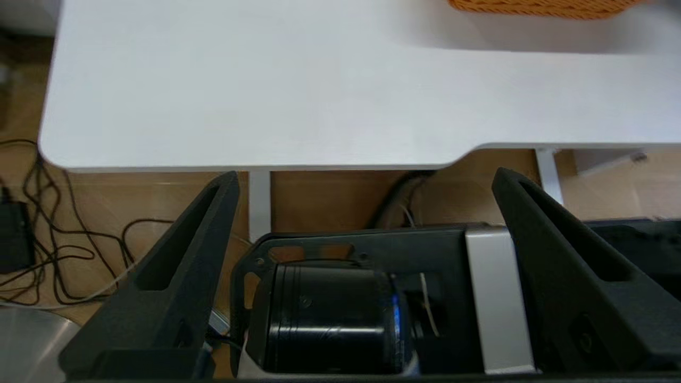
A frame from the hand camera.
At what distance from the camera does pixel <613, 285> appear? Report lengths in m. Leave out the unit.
0.074
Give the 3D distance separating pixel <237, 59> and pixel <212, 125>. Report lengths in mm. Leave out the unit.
79
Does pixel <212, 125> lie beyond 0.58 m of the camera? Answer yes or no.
no
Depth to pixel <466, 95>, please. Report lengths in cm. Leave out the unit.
39.1
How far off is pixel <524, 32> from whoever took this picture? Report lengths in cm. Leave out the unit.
42.5
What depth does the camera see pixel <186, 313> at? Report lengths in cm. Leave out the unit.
7.9
